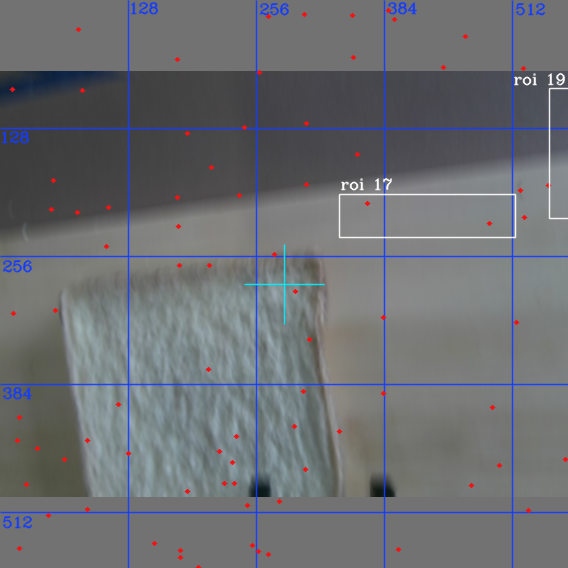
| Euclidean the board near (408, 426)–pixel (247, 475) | 7 cm |
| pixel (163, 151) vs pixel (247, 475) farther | pixel (163, 151) |
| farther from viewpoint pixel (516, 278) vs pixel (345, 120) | pixel (345, 120) |
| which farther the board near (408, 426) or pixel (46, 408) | pixel (46, 408) |
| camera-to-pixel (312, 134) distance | 19 cm |
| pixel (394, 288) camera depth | 17 cm |
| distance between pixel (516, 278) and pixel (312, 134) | 10 cm |
